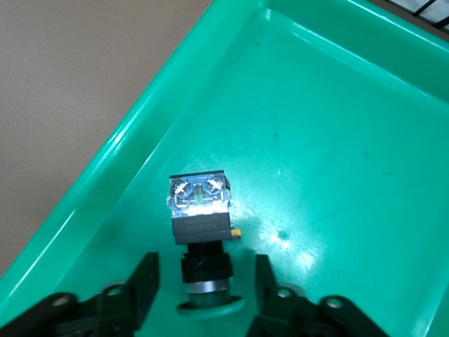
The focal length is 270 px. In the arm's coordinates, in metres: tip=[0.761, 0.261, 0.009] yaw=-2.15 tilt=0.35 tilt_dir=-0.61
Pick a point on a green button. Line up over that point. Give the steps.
Green button: pixel (199, 231)
Going straight down, the gripper lands at: (208, 268)
Gap right in the image ~ -0.003 m
Gap up in the image ~ 0.022 m
Image right, in the arm's axes = (cos(yaw), sin(yaw)) = (cos(-2.15), sin(-2.15)) = (-0.547, -0.837)
Image up, in the arm's axes = (-sin(yaw), cos(yaw)) = (0.837, -0.547)
Move = gap right * image right + gap up * image up = -0.003 * (-0.547, -0.837) + 0.022 * (0.837, -0.547) = (0.020, -0.010) m
Goal = tip + move = (0.761, 0.261) + (0.020, -0.010) = (0.781, 0.251) m
Distance to move = sqrt(0.020**2 + (-0.010)**2) = 0.022 m
Lined up to begin with (within 0.02 m)? 0.022 >= 0.02, so no
